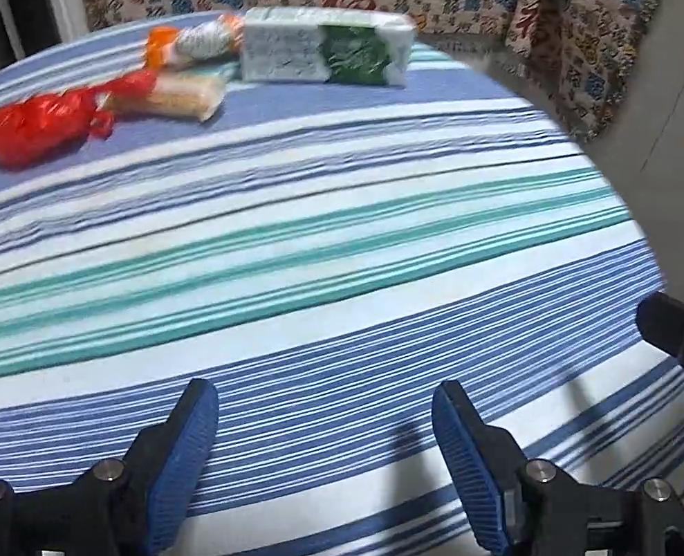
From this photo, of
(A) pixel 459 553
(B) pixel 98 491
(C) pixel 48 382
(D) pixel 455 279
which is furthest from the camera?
(D) pixel 455 279

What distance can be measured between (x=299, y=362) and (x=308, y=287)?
34 mm

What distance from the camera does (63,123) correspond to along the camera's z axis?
0.201 m

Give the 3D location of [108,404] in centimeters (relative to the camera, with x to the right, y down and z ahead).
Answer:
(-8.3, 4.6, 13.1)

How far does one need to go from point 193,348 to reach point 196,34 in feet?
0.799

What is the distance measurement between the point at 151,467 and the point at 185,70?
30.3 centimetres

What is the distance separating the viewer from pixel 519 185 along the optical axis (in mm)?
221

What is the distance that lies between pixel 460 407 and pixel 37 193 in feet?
0.789

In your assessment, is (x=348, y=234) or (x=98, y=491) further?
(x=348, y=234)

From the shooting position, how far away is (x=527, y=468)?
0.248 feet

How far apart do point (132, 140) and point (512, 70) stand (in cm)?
87.0

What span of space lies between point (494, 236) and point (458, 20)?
83.6 cm

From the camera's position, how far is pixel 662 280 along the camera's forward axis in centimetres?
18.6

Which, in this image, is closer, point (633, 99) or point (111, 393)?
point (111, 393)

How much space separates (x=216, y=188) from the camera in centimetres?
20.2

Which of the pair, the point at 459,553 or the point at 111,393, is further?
the point at 111,393

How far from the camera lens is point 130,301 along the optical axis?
0.518ft

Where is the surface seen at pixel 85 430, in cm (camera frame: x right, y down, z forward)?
(-9.0, 5.5, 12.3)

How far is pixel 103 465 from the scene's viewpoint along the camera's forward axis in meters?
0.072

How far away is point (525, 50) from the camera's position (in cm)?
77.6

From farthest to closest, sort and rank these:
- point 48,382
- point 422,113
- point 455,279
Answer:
point 422,113 → point 455,279 → point 48,382

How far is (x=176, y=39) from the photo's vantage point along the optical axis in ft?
0.867

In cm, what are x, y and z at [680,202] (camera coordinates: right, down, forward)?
(58.5, -12.5, 54.6)
